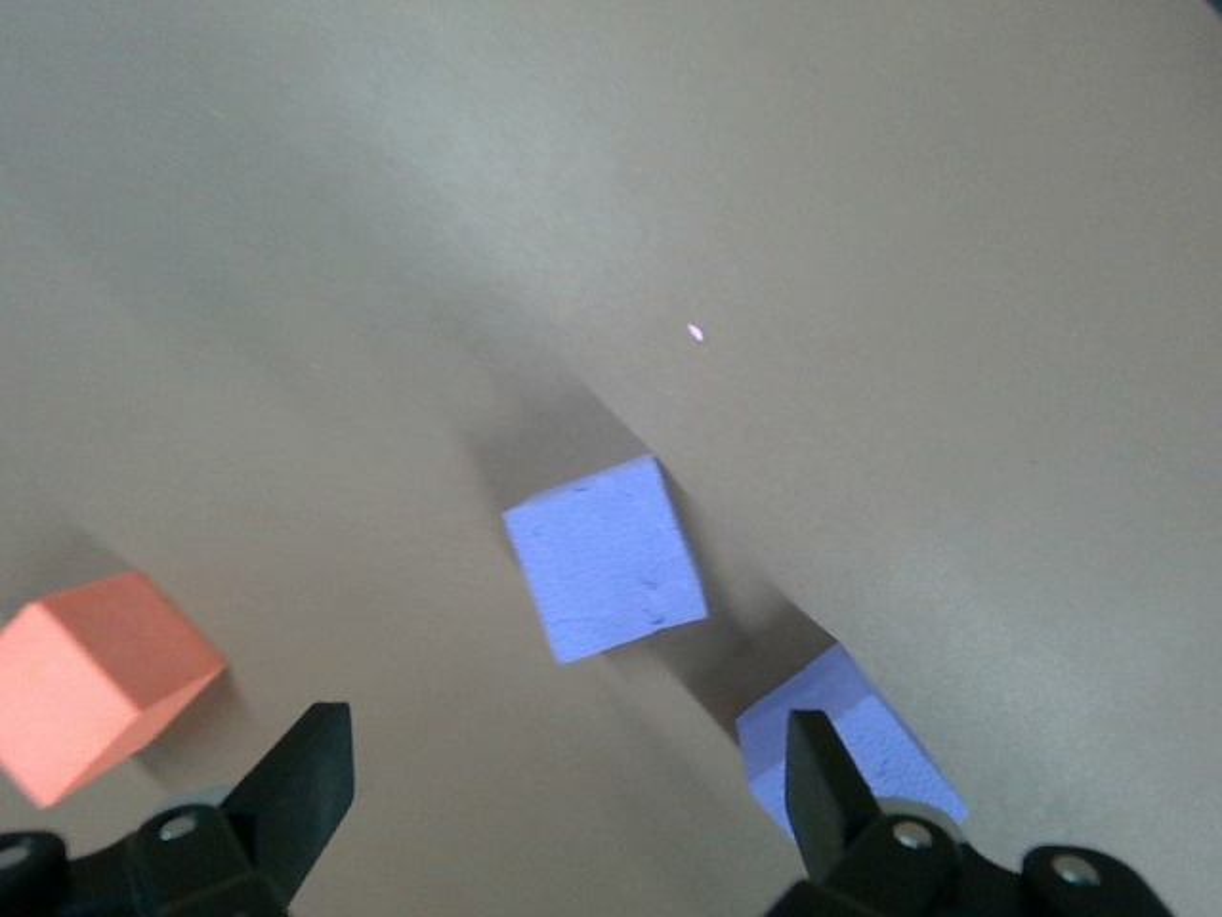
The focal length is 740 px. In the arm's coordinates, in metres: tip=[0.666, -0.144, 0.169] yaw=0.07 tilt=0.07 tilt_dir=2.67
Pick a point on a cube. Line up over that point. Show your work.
Cube: pixel (104, 660)
Where the gripper would land: (606, 620)
Offset right in the picture ≈ -0.205 m
Offset up in the picture ≈ -0.019 m
Picture right, in the arm's axes = (cos(yaw), sin(yaw)) = (cos(0.07), sin(0.07)) = (0.998, 0.070)
Picture up, in the arm's axes = (-sin(yaw), cos(yaw)) = (-0.070, 0.998)
Move = offset right × picture right + offset up × picture up = -0.205 × (0.998, 0.070) + (-0.019) × (-0.070, 0.998) = (-0.203, -0.033) m
Goal = tip + move = (0.666, -0.144) + (-0.203, -0.033) = (0.463, -0.177) m
Distance to move = √((-0.203)² + (-0.033)²) = 0.206 m
Lined up before the move (within 0.02 m)? 0.206 ≥ 0.02, so no
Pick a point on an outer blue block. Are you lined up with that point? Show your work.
Outer blue block: pixel (600, 545)
Where the gripper would land: (606, 620)
Offset right in the picture ≈ -0.001 m
Offset up in the picture ≈ 0.028 m
Picture right, in the arm's axes = (cos(yaw), sin(yaw)) = (cos(0.07), sin(0.07)) = (0.998, 0.070)
Picture up, in the arm's axes = (-sin(yaw), cos(yaw)) = (-0.070, 0.998)
Move = offset right × picture right + offset up × picture up = -0.001 × (0.998, 0.070) + 0.028 × (-0.070, 0.998) = (-0.003, 0.028) m
Goal = tip + move = (0.666, -0.144) + (-0.003, 0.028) = (0.663, -0.116) m
Distance to move = √((-0.003)² + 0.028²) = 0.028 m
Lined up (within 0.02 m)? 0.028 ≥ 0.02, so no
